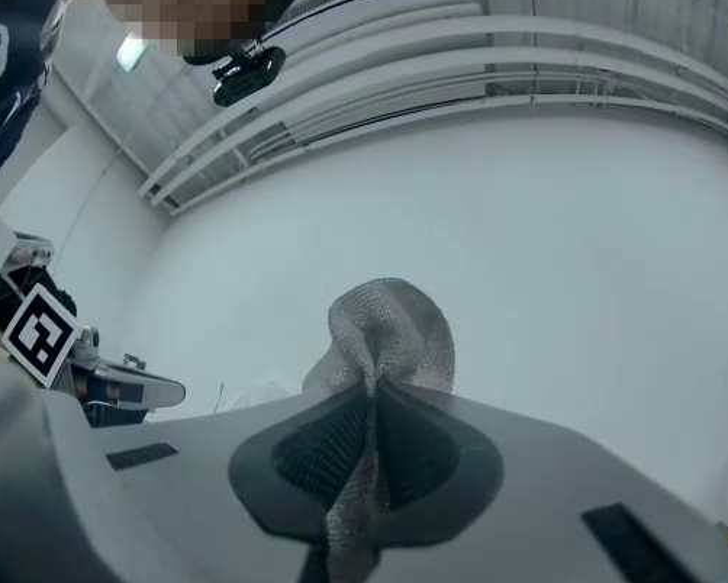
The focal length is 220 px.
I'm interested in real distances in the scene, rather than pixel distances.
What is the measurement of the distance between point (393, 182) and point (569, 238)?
0.729m

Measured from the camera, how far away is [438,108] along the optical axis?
36.65 inches

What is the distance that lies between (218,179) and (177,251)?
0.854m

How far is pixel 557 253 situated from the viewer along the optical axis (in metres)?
0.518

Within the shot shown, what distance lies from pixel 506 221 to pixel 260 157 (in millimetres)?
1726

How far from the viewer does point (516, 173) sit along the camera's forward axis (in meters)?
0.693

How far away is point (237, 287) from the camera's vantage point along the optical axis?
97.7cm

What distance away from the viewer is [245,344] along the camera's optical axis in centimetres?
80.0

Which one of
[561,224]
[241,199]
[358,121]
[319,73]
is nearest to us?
[561,224]

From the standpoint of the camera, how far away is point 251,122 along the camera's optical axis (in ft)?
3.638

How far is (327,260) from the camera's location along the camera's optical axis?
2.750ft

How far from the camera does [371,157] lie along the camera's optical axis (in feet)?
3.511

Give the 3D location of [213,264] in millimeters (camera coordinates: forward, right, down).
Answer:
(1170, -904, -147)

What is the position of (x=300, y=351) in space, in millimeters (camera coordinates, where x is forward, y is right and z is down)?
(697, -205, 198)

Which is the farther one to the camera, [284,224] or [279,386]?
[284,224]

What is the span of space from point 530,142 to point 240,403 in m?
1.617

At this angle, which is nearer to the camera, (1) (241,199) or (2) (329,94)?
(2) (329,94)
